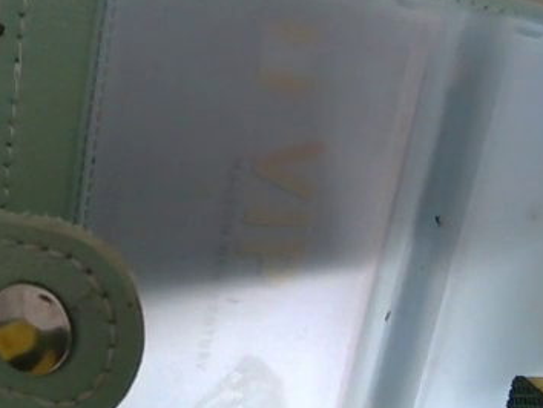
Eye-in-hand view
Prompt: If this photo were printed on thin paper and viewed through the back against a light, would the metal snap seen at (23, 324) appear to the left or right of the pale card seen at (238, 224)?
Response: right

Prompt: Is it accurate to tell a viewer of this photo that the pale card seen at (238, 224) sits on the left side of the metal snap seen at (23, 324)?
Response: no

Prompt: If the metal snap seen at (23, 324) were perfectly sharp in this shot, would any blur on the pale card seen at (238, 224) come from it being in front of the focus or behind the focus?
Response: behind the focus

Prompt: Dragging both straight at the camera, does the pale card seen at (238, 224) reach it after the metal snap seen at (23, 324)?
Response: yes

